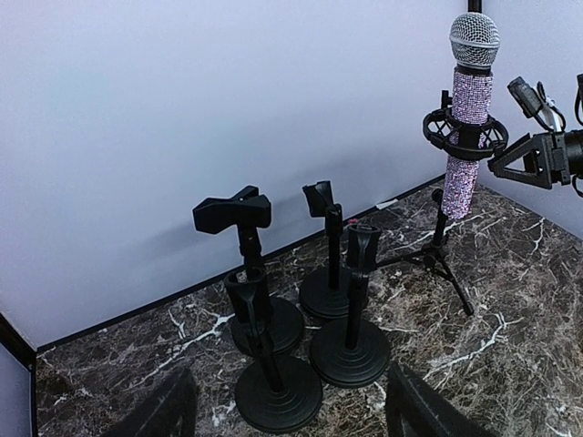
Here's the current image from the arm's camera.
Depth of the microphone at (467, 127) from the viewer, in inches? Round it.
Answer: 11 in
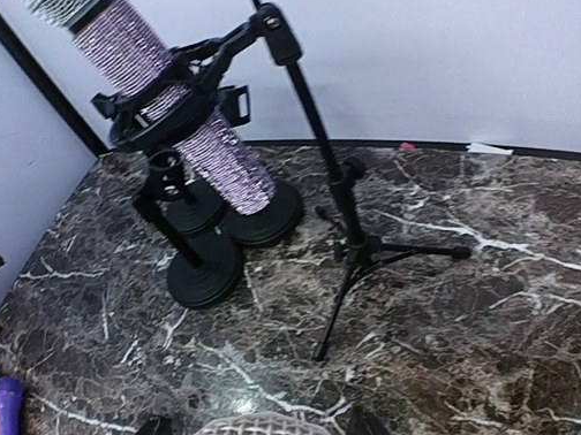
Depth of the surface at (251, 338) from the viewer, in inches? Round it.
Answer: 17 in
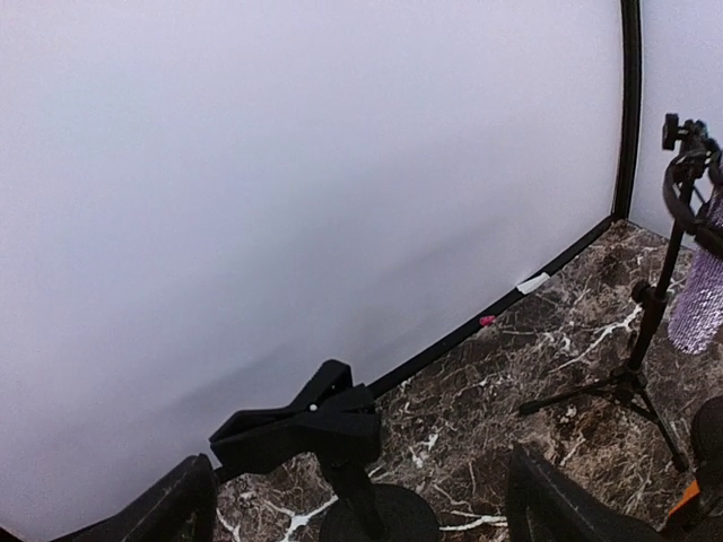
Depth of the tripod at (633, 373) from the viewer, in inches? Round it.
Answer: 12 in
